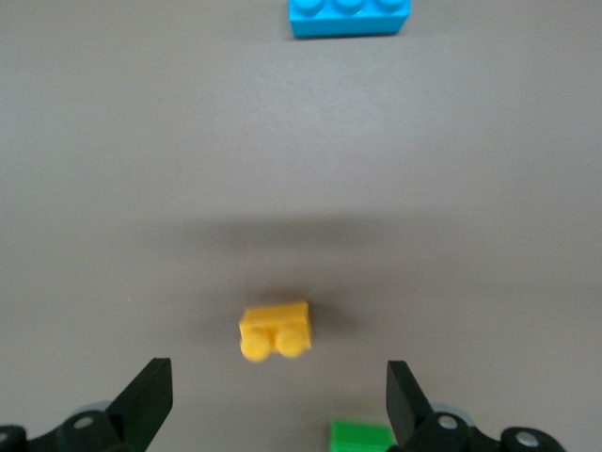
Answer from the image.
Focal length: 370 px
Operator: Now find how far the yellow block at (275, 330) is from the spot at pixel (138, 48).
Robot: Roughly 0.281 metres in a straight line.
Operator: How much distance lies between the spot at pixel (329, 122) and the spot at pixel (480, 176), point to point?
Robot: Estimated: 0.149 metres.
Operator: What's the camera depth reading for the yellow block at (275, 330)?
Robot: Close to 0.335 metres.
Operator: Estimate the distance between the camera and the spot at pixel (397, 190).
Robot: Depth: 0.342 metres.
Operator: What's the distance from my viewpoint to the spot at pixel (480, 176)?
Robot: I'd say 0.338 metres.
